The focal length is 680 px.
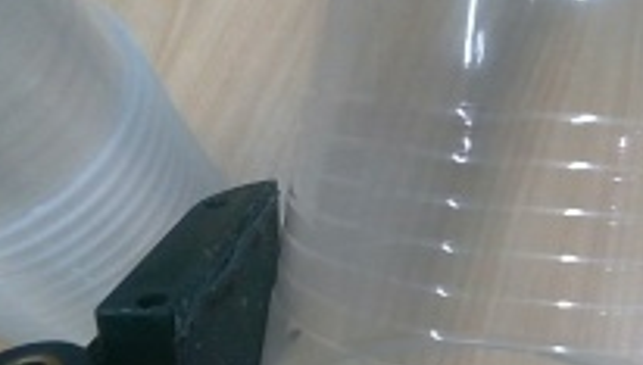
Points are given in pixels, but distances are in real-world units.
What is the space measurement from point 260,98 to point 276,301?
0.644 feet

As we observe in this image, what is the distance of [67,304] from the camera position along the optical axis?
0.518 feet

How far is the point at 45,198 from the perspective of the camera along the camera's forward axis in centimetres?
13.8

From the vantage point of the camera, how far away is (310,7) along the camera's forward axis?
288 mm

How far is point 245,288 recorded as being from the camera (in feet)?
0.223

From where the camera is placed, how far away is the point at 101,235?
0.492 ft

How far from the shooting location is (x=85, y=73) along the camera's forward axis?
141 mm

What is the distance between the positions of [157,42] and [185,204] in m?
0.141

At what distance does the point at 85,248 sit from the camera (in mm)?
149

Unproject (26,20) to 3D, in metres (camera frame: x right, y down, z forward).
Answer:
(-0.050, -0.028, 0.129)

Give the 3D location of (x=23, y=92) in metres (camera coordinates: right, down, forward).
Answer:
(-0.051, -0.016, 0.130)

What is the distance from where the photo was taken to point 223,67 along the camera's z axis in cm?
27.9

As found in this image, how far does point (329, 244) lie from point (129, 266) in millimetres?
99

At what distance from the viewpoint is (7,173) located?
0.132 metres

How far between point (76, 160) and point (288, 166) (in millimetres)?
111

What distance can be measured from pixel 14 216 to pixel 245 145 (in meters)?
0.123

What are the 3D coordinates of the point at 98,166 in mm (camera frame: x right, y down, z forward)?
(-43, -3, 144)
